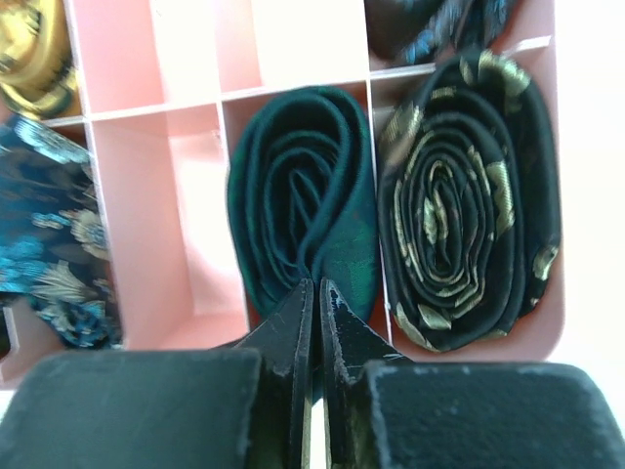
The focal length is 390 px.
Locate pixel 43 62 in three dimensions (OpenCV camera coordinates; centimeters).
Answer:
(-11.5, -7.4, 15.7)

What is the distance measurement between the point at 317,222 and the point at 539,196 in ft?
0.251

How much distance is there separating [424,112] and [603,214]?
0.414ft

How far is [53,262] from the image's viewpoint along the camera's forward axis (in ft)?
0.460

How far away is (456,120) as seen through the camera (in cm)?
14.9

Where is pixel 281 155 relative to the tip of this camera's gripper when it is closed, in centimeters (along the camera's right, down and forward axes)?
(-1.4, -5.2, 0.6)

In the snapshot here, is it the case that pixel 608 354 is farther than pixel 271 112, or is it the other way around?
pixel 608 354

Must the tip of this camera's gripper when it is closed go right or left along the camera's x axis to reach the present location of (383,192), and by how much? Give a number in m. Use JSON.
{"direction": "right", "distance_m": 0.025}

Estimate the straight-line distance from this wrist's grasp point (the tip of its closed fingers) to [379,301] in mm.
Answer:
29

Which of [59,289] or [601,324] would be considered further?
[601,324]

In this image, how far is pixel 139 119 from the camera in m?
0.170

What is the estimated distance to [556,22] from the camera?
0.118 meters

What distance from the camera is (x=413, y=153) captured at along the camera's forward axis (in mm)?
162

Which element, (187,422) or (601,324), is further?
(601,324)

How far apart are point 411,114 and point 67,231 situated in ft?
0.453

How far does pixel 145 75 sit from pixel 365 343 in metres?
0.187

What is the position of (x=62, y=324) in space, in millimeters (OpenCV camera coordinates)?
(-128, 42, 188)

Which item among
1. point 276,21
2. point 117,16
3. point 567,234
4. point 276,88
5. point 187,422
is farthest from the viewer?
point 276,21

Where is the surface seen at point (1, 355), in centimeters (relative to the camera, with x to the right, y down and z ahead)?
(-15.0, 5.4, 17.9)

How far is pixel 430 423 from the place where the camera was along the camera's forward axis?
0.030m

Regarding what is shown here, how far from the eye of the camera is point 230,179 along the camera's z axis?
15.1cm

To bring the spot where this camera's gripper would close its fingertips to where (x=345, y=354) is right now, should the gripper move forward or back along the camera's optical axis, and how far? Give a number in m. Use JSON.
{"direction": "back", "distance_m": 0.073}

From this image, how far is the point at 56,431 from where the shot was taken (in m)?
0.030

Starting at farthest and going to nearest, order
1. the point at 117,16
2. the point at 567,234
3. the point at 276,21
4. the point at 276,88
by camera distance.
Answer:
the point at 276,21 → the point at 117,16 → the point at 276,88 → the point at 567,234

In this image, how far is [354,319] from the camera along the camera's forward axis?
101mm

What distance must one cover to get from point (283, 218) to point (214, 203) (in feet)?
0.279

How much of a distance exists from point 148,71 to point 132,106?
29 millimetres
